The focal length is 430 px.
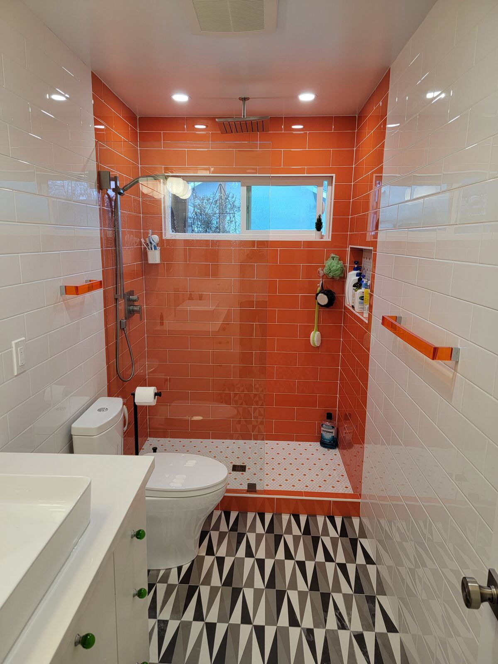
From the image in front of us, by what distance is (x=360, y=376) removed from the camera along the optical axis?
8.95 ft

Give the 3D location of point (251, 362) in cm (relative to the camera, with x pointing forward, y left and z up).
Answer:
(277, -2, -20)

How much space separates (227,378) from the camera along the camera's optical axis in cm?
278

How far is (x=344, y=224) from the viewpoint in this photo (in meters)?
3.28

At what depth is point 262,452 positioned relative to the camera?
9.29 ft

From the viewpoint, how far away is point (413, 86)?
1.84 metres

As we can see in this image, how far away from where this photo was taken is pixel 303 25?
70.3 inches

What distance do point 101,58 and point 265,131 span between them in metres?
1.33

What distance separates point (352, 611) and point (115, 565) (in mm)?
1375

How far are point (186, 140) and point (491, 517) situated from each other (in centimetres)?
283

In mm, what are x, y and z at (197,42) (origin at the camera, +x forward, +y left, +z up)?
(1953, 236, 1321)

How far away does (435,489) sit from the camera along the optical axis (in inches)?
60.1

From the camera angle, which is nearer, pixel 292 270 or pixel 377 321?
pixel 377 321

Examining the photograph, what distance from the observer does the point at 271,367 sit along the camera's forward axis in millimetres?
3525

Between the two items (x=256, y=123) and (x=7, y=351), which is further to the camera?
(x=256, y=123)

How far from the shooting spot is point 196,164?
8.02 feet

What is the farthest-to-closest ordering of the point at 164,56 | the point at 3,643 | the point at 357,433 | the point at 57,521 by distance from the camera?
the point at 357,433
the point at 164,56
the point at 57,521
the point at 3,643

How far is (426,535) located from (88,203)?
87.8 inches

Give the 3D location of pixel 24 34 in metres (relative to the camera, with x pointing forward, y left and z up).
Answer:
(1.69, 0.89, 1.18)

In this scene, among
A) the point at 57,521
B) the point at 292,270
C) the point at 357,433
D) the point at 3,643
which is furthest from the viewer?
the point at 292,270

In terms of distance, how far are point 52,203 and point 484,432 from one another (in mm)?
1905

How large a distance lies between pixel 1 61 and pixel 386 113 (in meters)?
1.79

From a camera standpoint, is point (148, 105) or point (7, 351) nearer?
point (7, 351)
